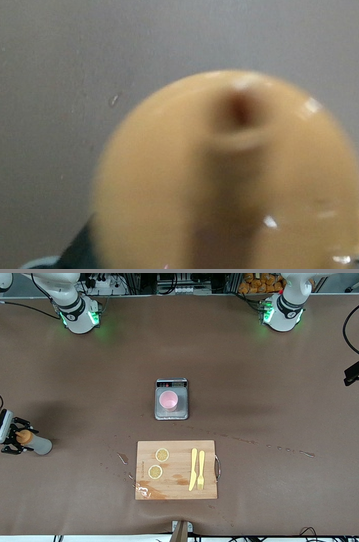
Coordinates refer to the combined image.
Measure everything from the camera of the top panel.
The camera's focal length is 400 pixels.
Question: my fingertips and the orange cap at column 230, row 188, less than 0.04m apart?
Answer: yes

